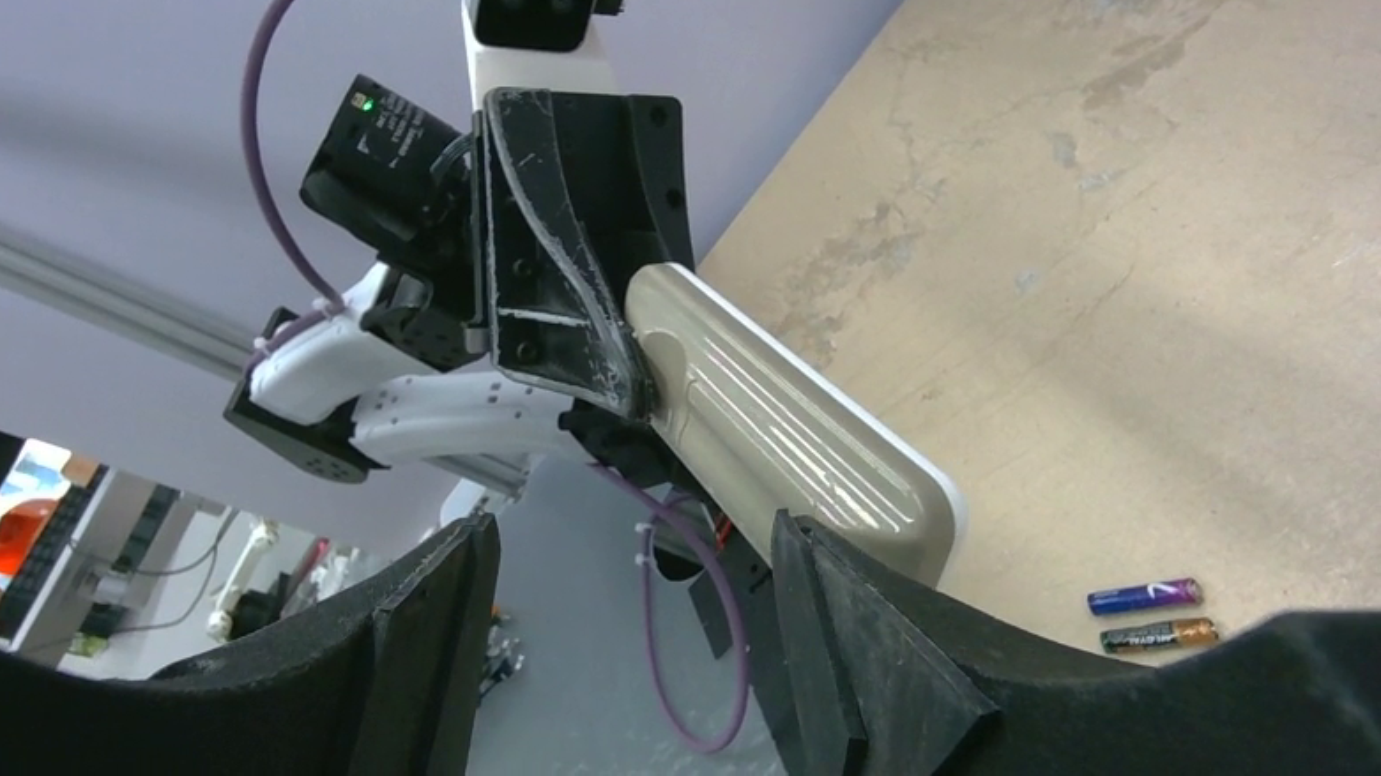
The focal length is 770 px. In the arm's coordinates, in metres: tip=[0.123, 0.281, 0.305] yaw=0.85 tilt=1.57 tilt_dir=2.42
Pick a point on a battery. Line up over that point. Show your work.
Battery: at (1174, 633)
Where the gripper would land: (1247, 775)
Offset right in the image ≈ 0.001 m
Offset up in the image ≈ 0.052 m
Image right, in the arm's axes = (cos(yaw), sin(yaw)) = (cos(0.85), sin(0.85)) = (0.660, 0.751)
Image up, in the arm's axes = (-sin(yaw), cos(yaw)) = (-0.751, 0.660)
Move = offset right × image right + offset up × image up = 0.001 × (0.660, 0.751) + 0.052 × (-0.751, 0.660) = (-0.038, 0.035) m
Target = tip + move = (0.123, 0.281) + (-0.038, 0.035) = (0.085, 0.316) m
Distance to move = √((-0.038)² + 0.035²) = 0.052 m
Lined up to begin with (within 0.02 m)? 0.052 ≥ 0.02, so no
